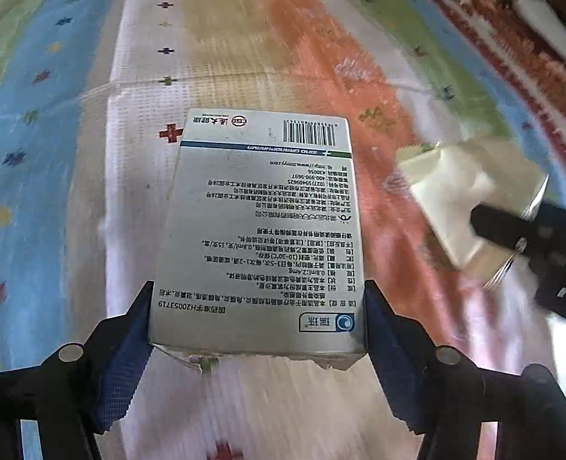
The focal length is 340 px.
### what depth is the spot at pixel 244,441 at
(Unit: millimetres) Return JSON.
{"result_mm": 166}

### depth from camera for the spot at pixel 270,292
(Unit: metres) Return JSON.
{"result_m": 0.107}

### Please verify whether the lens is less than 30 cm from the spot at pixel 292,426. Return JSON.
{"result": true}

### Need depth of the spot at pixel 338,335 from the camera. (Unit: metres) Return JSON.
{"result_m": 0.105}

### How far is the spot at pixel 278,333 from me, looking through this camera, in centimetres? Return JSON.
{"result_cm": 10.2}

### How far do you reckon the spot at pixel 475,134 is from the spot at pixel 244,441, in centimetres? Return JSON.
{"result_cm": 38.0}

